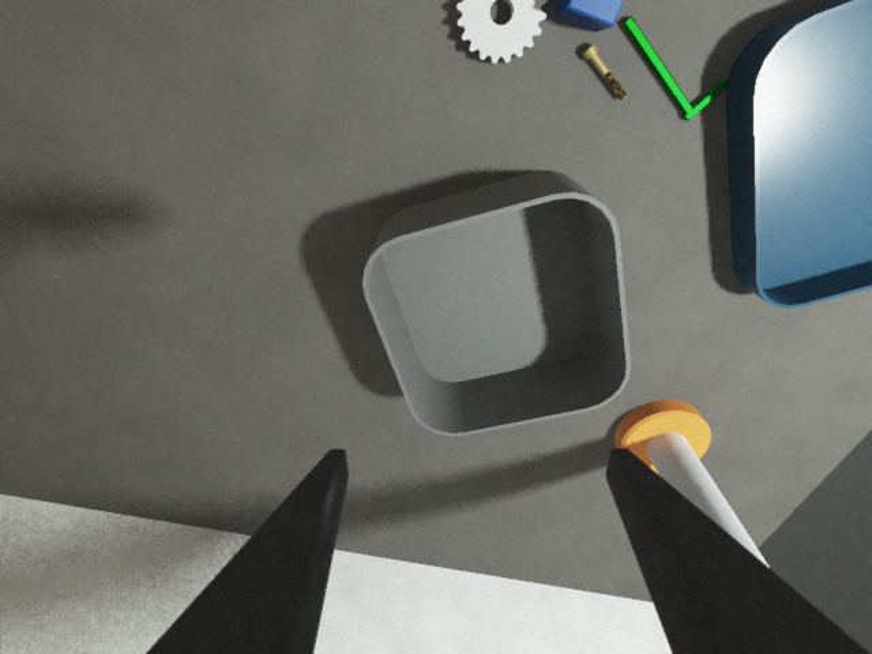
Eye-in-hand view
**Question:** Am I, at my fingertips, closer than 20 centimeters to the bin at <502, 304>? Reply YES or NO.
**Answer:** NO

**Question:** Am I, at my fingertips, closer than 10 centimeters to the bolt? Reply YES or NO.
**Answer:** NO

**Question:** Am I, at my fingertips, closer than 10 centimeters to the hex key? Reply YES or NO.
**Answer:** NO

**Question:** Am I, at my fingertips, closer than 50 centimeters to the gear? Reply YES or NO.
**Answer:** YES

